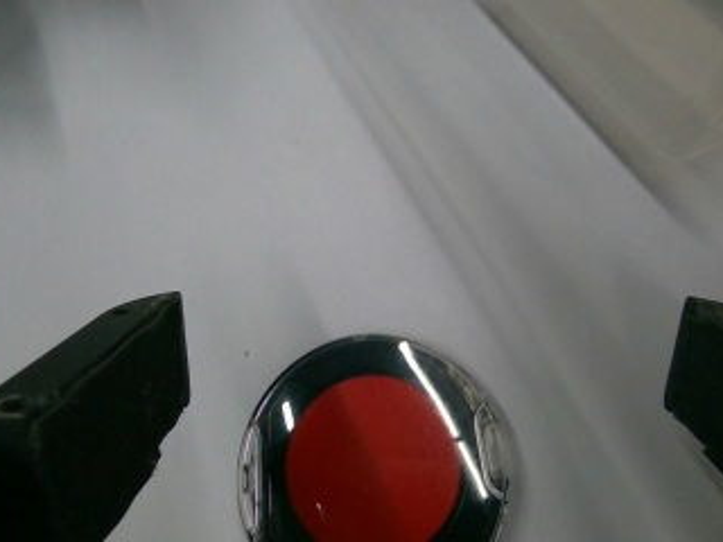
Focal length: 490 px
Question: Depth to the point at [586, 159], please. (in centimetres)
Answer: 15.0 cm

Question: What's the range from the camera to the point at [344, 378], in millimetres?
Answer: 120 mm

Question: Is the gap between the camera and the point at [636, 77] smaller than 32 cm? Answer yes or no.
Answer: yes

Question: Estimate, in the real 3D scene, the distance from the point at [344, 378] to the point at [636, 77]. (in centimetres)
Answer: 13.9 cm

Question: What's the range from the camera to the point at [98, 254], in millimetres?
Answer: 154 mm

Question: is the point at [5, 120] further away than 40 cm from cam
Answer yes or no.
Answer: no

